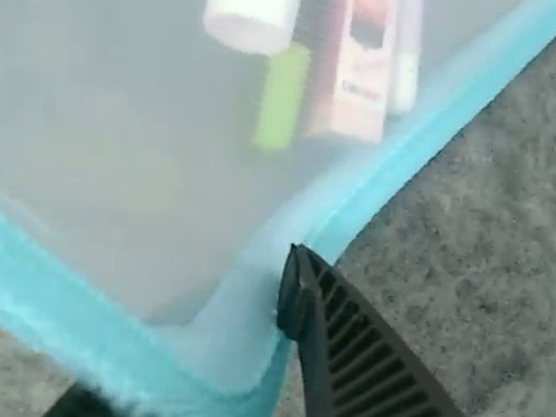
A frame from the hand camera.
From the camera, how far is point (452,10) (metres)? Approximately 0.156 m.
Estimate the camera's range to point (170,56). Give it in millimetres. Close to 142 mm.
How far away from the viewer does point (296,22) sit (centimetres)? 15.2 cm from the camera.
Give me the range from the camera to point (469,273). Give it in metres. 0.168 m, roughly.
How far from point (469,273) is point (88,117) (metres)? About 0.113 m apart.
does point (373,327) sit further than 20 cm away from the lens no
